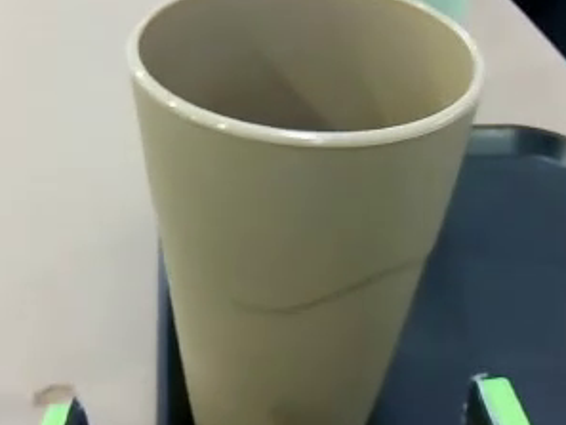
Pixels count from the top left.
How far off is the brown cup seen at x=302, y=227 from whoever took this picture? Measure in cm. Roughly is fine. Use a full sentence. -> In camera coordinates, the brown cup seen at x=302, y=227 has a depth of 14 centimetres.
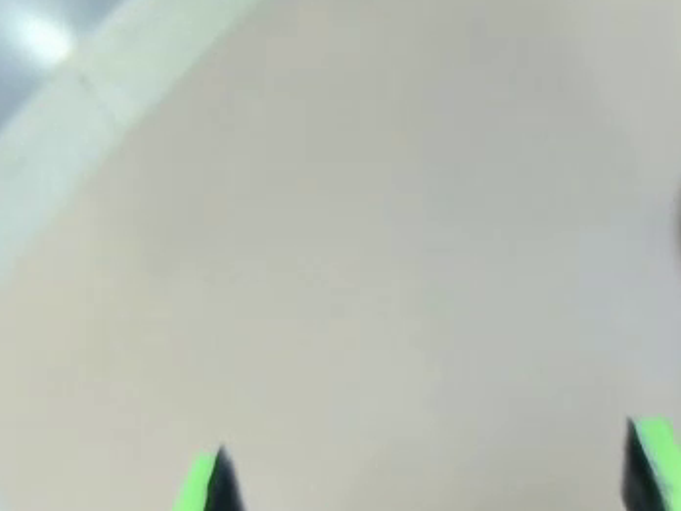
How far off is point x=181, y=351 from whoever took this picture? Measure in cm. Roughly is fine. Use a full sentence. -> In camera coordinates, point x=181, y=351 has a depth of 43 centimetres.
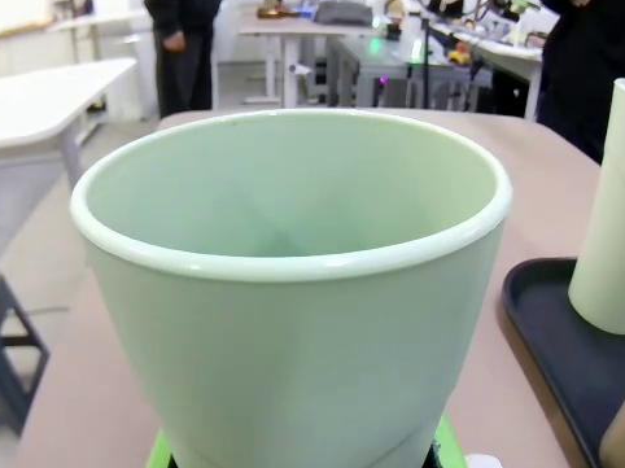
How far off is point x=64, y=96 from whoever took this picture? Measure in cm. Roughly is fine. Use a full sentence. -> In camera coordinates, point x=64, y=96 has a depth of 82 centimetres.
